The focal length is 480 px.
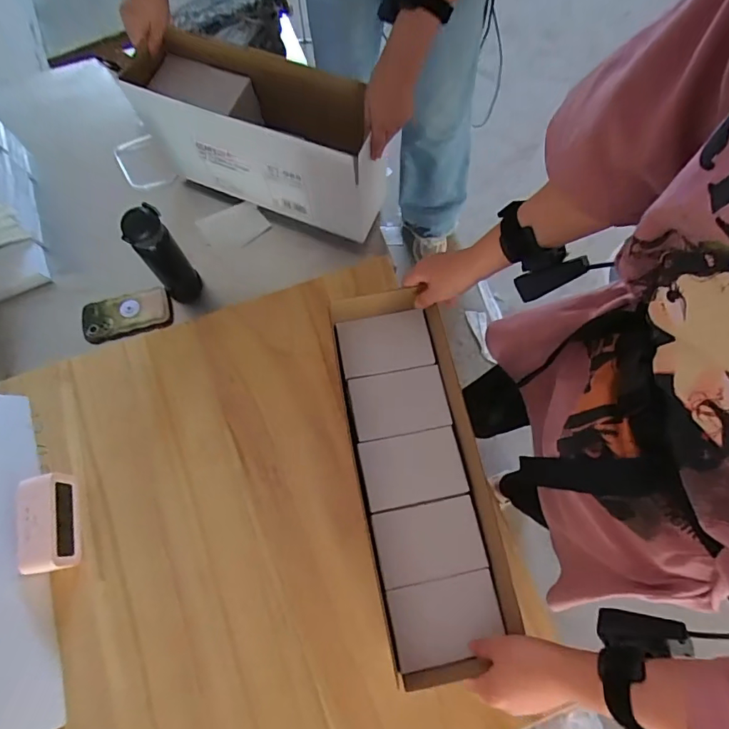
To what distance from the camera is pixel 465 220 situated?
5.614ft

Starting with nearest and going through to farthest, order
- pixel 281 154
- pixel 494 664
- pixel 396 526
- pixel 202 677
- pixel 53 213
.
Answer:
pixel 494 664 → pixel 396 526 → pixel 202 677 → pixel 281 154 → pixel 53 213

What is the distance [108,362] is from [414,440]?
56.6 cm

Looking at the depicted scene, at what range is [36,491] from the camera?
732mm

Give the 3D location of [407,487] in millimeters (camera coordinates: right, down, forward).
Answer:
(55, 157, 616)

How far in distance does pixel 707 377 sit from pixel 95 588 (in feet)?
2.776

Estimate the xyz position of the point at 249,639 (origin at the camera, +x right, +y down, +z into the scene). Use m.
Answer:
(-0.173, 0.414, 0.728)

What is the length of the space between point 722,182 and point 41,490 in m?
0.876

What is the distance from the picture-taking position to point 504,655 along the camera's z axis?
46.9 cm

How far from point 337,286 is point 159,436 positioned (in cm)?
40.6

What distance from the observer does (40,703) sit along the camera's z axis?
0.675 m

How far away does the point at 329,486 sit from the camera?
0.817m

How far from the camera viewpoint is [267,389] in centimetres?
83.9

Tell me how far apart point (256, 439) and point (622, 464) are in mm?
580

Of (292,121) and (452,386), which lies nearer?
(452,386)

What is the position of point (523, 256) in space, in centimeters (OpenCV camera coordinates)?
(16.2, -11.0, 49.5)

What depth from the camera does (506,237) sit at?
48.1 cm

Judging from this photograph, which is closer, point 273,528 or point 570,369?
point 570,369

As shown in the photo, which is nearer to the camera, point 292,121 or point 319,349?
point 319,349

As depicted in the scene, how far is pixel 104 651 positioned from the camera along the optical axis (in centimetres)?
72.0

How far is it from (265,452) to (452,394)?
1.148ft

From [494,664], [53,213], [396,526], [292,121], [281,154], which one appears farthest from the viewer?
[53,213]

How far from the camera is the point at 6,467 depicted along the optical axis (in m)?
0.776
